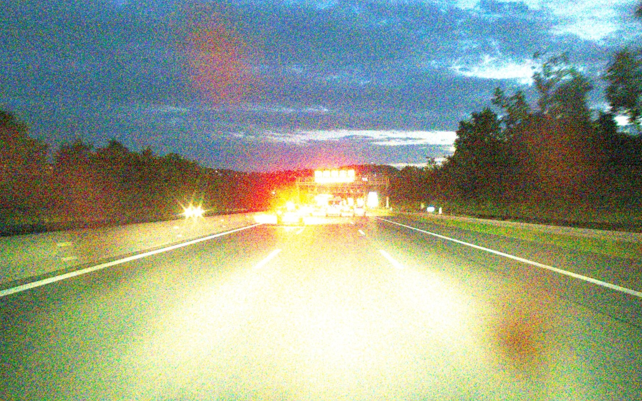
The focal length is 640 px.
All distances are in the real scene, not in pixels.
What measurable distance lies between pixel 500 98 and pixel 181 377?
55091mm

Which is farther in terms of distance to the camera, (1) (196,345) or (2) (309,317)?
(2) (309,317)

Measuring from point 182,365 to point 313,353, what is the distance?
1342mm

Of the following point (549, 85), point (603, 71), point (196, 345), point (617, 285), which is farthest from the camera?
point (549, 85)

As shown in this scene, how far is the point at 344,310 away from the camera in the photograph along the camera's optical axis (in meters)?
9.31

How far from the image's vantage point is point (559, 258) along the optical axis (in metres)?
18.6

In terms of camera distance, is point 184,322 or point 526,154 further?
point 526,154

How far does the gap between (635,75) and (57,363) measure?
37363 millimetres

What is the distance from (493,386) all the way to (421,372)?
74cm

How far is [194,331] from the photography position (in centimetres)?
763

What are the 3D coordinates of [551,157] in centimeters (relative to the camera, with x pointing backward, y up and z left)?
(-3879, 252, -1411)

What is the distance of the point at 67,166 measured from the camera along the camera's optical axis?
7725 centimetres

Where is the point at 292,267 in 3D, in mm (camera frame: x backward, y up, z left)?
(-15561, -1540, 681)

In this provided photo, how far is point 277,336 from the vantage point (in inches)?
296

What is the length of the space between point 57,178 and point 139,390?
7632 centimetres

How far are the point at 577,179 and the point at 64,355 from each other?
117 feet

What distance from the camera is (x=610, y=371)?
19.3 ft

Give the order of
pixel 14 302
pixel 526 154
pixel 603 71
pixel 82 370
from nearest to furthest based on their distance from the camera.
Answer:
pixel 82 370 < pixel 14 302 < pixel 603 71 < pixel 526 154

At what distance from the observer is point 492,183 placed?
163ft

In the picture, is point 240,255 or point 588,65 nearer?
point 240,255

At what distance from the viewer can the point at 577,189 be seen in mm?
38158

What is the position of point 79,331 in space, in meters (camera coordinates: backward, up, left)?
(-7.67, -1.47, 2.83)

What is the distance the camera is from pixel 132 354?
21.3ft
